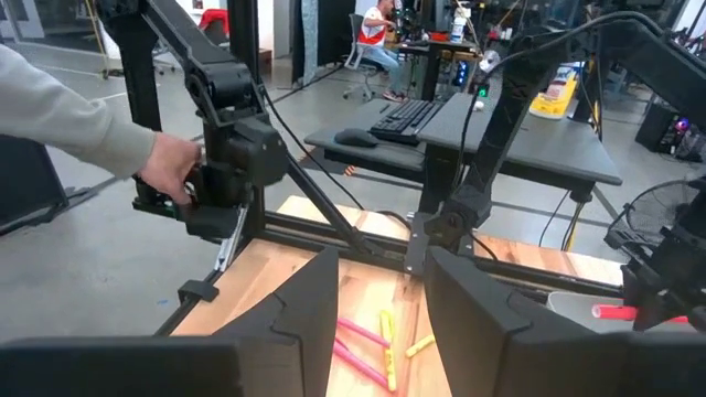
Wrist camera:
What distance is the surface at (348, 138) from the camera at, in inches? 40.1 in
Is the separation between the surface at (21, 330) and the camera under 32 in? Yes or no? no
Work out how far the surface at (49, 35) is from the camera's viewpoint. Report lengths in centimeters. 521.4 cm
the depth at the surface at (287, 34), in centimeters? 524.4 cm
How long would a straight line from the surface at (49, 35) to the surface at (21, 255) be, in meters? 5.170 m
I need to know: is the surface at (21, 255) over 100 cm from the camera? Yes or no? yes
